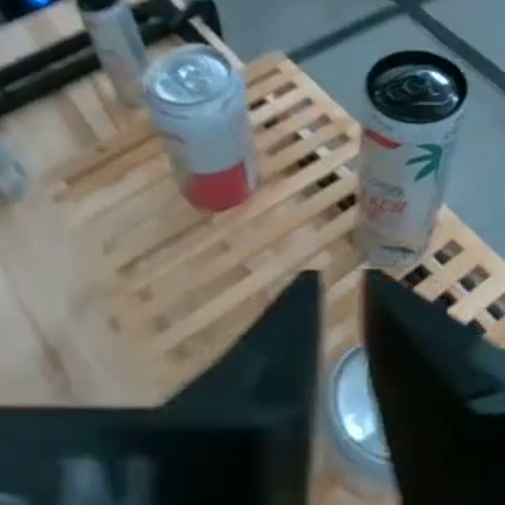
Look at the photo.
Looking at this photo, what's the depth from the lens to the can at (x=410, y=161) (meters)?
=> 0.290
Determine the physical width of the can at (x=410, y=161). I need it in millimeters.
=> 48
